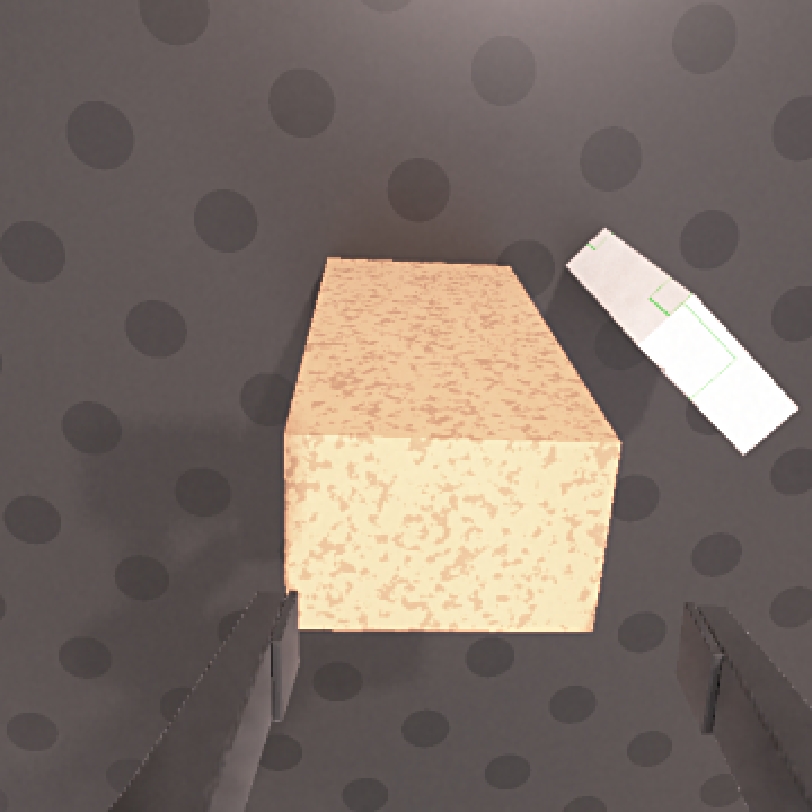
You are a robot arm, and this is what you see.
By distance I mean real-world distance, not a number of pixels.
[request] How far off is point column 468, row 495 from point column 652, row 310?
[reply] Approx. 0.088 meters.
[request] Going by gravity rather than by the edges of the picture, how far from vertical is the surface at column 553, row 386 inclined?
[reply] Approx. 0°.
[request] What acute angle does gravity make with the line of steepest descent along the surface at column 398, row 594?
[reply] Approx. 90°.
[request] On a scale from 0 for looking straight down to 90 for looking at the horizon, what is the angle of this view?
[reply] Approx. 22°.
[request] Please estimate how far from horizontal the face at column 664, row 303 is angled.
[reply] Approx. 90°.
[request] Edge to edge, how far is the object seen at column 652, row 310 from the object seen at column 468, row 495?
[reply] Approx. 0.020 meters.
